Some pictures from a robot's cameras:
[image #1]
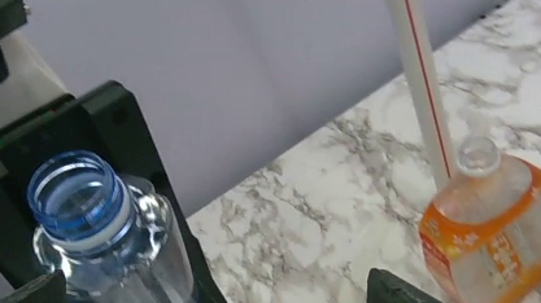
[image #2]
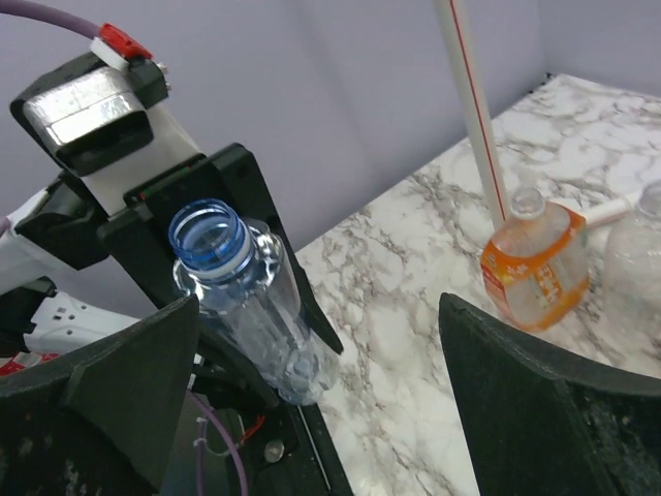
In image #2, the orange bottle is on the right.
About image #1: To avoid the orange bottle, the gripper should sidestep left.
